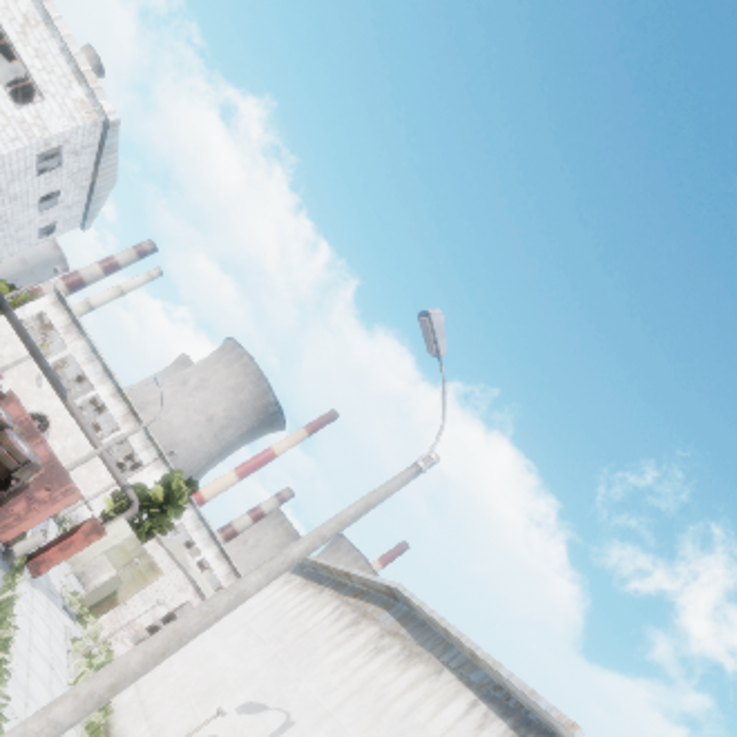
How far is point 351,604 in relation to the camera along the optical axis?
21.4m

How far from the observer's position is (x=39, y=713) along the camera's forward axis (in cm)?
1027

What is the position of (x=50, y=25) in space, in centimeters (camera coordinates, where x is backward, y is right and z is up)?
(-2727, -1096, 1166)

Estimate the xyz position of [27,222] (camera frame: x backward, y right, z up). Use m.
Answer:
(-37.40, -16.59, 6.84)

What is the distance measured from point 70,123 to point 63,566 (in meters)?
24.1

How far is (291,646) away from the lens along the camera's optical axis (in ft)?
68.0

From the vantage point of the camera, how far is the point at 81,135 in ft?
93.9

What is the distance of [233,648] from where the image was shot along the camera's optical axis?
73.9 ft

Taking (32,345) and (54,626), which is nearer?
(54,626)

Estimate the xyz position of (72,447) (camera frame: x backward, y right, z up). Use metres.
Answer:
(-64.43, -25.89, -7.45)

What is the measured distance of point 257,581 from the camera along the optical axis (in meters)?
11.5

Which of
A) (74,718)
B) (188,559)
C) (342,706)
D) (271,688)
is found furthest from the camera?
(188,559)

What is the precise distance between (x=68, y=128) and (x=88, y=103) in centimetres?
119

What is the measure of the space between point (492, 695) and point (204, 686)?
1051cm

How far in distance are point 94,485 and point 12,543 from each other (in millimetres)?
38953

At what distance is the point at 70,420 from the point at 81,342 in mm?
6939

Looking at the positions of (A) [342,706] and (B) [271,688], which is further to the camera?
(B) [271,688]

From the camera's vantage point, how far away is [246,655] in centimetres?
2161

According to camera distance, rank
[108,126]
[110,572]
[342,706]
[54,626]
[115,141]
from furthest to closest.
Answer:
1. [110,572]
2. [115,141]
3. [108,126]
4. [54,626]
5. [342,706]

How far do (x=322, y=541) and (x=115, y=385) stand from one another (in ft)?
191

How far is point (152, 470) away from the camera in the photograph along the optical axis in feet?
220

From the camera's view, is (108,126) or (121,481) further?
(121,481)

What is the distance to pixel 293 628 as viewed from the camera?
857 inches
